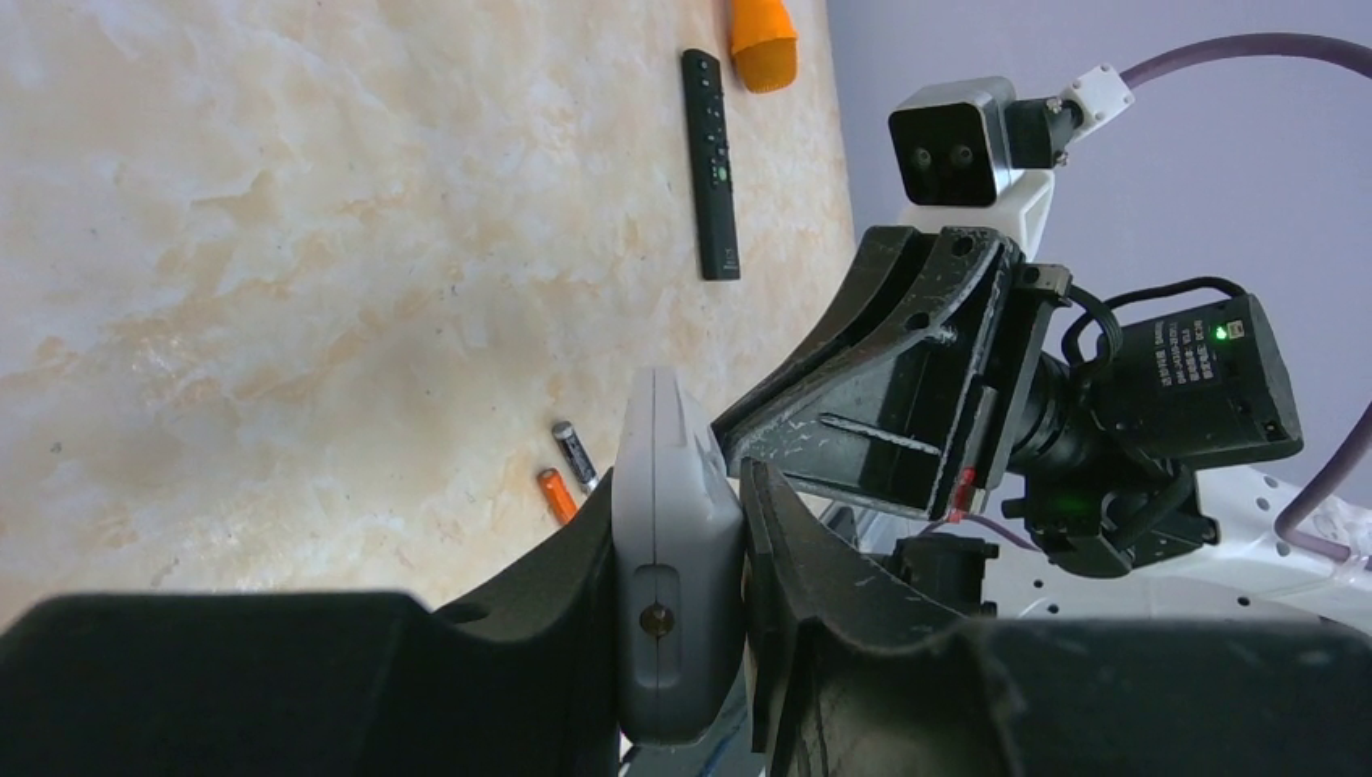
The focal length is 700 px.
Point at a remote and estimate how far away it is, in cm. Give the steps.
Location: (712, 178)
Edge pixels: (699, 51), (721, 278)
Apparent size = √((721 - 699)² + (278 - 51)²) = 228 px
Physical size ≈ 14.9 cm
Distance = focal length × physical size / apparent size = 700 × 14.9 / 228 = 45.7 cm
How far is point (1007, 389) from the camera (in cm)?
23.9
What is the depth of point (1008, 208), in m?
0.25
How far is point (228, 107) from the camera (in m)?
0.22
